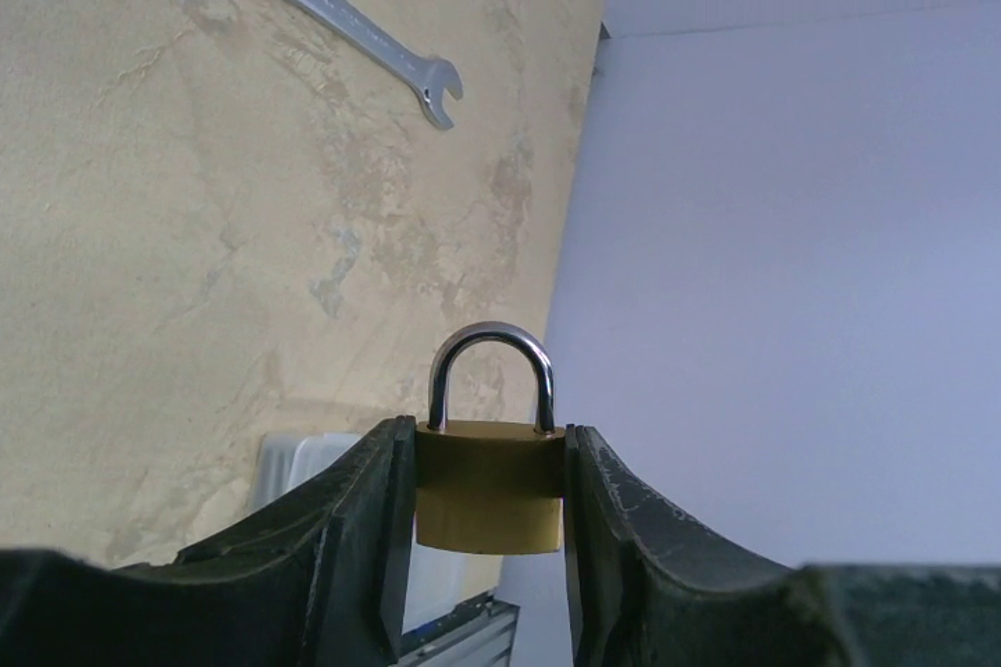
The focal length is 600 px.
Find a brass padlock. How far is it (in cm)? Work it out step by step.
Position in the image: (487, 462)
Opposite edges: (490, 323), (490, 553)
Apparent size = 553 - 323 = 230 px
Physical size ≈ 5.6 cm
Distance = focal length · physical size / apparent size = 600 · 5.6 / 230 = 14.6 cm
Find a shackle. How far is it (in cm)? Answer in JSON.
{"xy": [499, 332], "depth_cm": 14.0}
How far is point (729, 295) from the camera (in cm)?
66.7
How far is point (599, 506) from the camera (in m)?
0.092
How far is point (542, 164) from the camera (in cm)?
63.2
